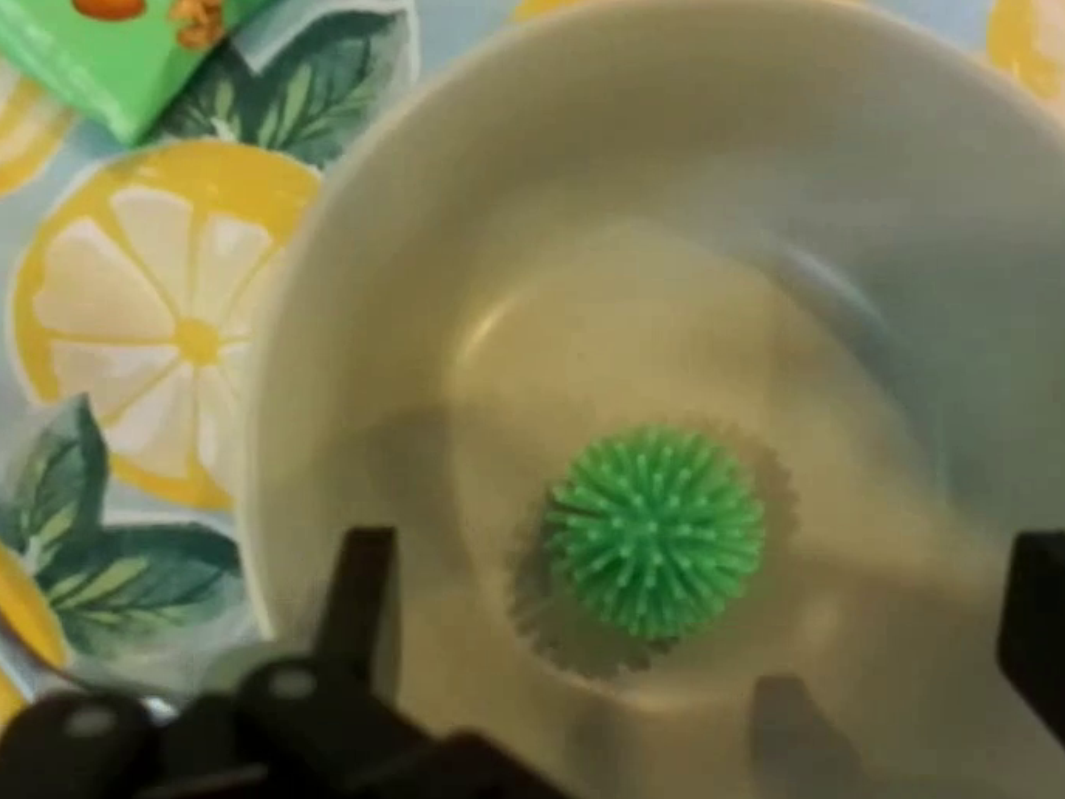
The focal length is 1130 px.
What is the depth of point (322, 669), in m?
0.119
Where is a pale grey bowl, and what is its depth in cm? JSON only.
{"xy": [739, 51], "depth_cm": 18.4}
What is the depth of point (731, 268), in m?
0.227
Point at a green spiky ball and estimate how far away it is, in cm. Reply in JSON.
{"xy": [657, 533], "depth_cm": 19.8}
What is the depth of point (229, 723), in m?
0.113
